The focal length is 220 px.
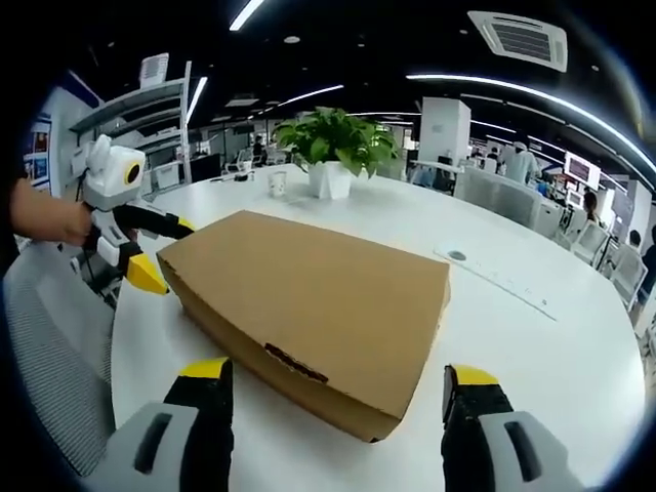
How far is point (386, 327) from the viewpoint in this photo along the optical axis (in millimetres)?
114

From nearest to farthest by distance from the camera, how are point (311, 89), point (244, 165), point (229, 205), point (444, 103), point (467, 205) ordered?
1. point (229, 205)
2. point (467, 205)
3. point (244, 165)
4. point (444, 103)
5. point (311, 89)

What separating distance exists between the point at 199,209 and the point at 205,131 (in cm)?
672.9

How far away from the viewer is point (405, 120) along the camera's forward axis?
5.061m

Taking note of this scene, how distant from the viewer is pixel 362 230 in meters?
0.477

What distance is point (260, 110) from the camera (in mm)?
5122

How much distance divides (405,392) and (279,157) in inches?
255.27

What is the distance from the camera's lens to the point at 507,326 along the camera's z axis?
22.8cm

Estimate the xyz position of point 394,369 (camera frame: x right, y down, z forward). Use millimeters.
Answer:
(29, 54, 99)

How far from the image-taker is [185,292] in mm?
169

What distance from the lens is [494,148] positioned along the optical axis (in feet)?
13.973

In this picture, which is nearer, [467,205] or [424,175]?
[467,205]

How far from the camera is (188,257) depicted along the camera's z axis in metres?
0.188

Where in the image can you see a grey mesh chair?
[50, 349]

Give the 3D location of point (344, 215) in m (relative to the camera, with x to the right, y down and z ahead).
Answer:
(0.018, -0.124, 0.553)

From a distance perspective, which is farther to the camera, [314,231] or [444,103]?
[444,103]

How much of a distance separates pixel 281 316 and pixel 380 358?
0.213 feet

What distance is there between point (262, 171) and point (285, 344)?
1.469 meters
